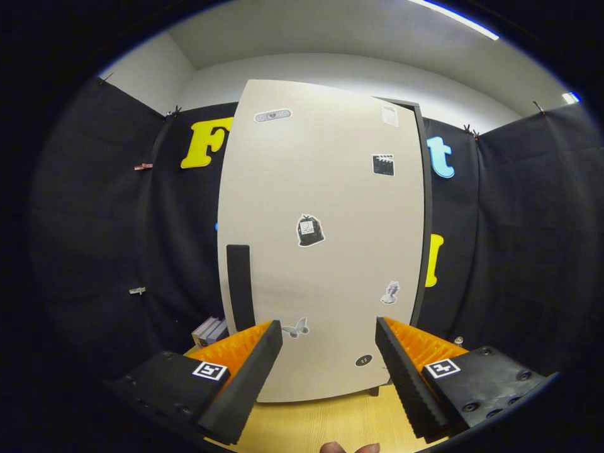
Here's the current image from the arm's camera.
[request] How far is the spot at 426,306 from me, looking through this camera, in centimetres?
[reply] About 92.6 centimetres
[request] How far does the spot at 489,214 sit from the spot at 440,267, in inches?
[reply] About 19.0 inches
